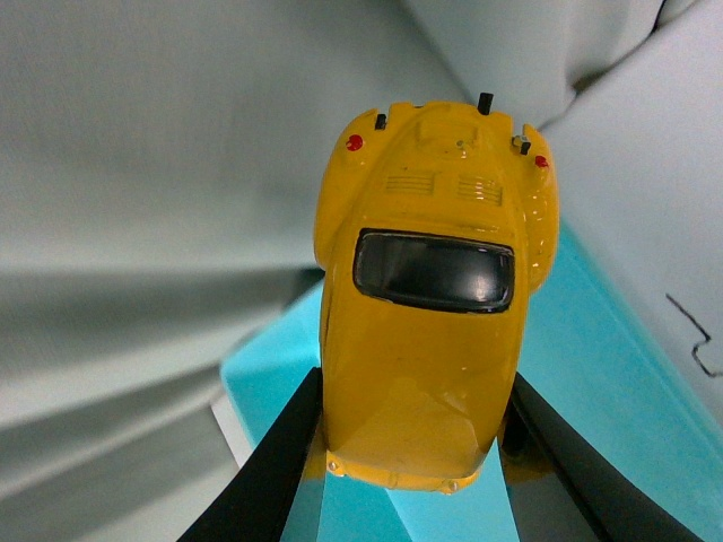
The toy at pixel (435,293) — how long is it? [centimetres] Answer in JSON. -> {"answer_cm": 7.4}
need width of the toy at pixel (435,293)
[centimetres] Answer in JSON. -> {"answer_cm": 3.5}
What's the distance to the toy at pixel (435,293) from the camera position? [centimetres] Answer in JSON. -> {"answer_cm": 7.4}
